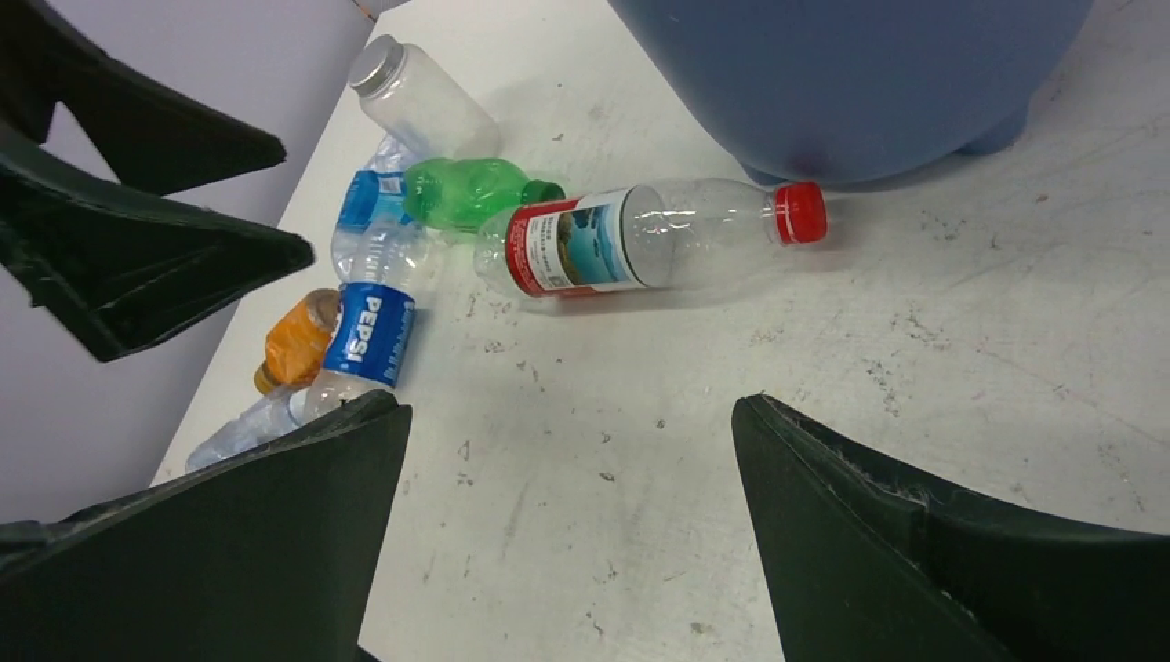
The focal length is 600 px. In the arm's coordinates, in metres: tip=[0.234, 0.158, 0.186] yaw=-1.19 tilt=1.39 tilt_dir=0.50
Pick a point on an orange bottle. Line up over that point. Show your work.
Orange bottle: pixel (298, 337)
Where the gripper would land: (792, 518)
Gap right in the picture ≈ -0.379 m
Gap up in the picture ≈ 0.184 m
Picture right, in the arm's axes = (cos(yaw), sin(yaw)) = (cos(-1.19), sin(-1.19)) = (0.372, -0.928)
Picture up, in the arm's axes = (-sin(yaw), cos(yaw)) = (0.928, 0.372)
Move = gap right × picture right + gap up × picture up = -0.379 × (0.372, -0.928) + 0.184 × (0.928, 0.372) = (0.030, 0.420) m
Goal = tip + move = (0.234, 0.158) + (0.030, 0.420) = (0.264, 0.578) m
Length of the move = √(0.030² + 0.420²) = 0.421 m
Lined up before moving (within 0.02 m)? 0.421 ≥ 0.02, so no
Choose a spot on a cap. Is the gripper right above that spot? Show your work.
Cap: pixel (802, 221)
Where the gripper would land: (792, 518)
Gap right in the picture ≈ 0.039 m
Gap up in the picture ≈ 0.136 m
Picture right, in the arm's axes = (cos(yaw), sin(yaw)) = (cos(-1.19), sin(-1.19)) = (0.372, -0.928)
Picture up, in the arm's axes = (-sin(yaw), cos(yaw)) = (0.928, 0.372)
Move = gap right × picture right + gap up × picture up = 0.039 × (0.372, -0.928) + 0.136 × (0.928, 0.372) = (0.141, 0.014) m
Goal = tip + move = (0.234, 0.158) + (0.141, 0.014) = (0.375, 0.172) m
Length of the move = √(0.141² + 0.014²) = 0.142 m
Lined up (within 0.02 m)? 0.142 ≥ 0.02, so no
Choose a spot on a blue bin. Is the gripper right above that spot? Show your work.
Blue bin: pixel (839, 88)
Where the gripper would land: (792, 518)
Gap right in the picture ≈ 0.075 m
Gap up in the picture ≈ 0.150 m
Picture right, in the arm's axes = (cos(yaw), sin(yaw)) = (cos(-1.19), sin(-1.19)) = (0.372, -0.928)
Picture up, in the arm's axes = (-sin(yaw), cos(yaw)) = (0.928, 0.372)
Move = gap right × picture right + gap up × picture up = 0.075 × (0.372, -0.928) + 0.150 × (0.928, 0.372) = (0.167, -0.014) m
Goal = tip + move = (0.234, 0.158) + (0.167, -0.014) = (0.401, 0.144) m
Length of the move = √(0.167² + (-0.014)²) = 0.168 m
Lined up (within 0.02 m)? 0.168 ≥ 0.02, so no
